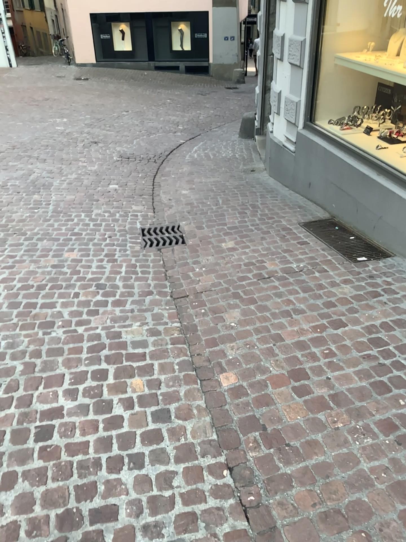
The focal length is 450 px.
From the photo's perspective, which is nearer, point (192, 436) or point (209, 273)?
point (192, 436)

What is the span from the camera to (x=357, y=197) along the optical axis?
147 inches

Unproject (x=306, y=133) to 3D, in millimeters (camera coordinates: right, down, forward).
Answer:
(1032, -1299, 4480)

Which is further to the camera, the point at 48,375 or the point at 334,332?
the point at 334,332

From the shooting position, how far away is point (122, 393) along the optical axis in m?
2.18

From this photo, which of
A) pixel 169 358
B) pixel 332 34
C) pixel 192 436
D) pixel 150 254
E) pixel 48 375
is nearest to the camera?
pixel 192 436

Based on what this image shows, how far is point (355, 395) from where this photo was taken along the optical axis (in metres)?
2.10

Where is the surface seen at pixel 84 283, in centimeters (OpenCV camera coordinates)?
(-83, 13, 319)

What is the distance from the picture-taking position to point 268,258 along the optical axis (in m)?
3.50

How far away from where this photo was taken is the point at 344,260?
11.2 ft

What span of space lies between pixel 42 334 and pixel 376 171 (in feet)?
9.04

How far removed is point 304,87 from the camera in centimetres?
439

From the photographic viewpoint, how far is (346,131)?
452 centimetres

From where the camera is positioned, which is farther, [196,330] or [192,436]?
[196,330]

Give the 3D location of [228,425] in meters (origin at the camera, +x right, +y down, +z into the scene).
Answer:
(0.12, 0.71, 2.01)

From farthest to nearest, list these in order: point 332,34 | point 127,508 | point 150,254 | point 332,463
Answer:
point 332,34, point 150,254, point 332,463, point 127,508

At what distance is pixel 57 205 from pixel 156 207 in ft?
3.29

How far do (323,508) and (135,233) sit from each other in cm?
289

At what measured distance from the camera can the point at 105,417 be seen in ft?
6.69

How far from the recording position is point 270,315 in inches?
109

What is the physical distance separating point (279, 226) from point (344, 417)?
2.33 meters

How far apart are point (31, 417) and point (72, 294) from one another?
113cm

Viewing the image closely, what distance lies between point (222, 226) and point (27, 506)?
115 inches
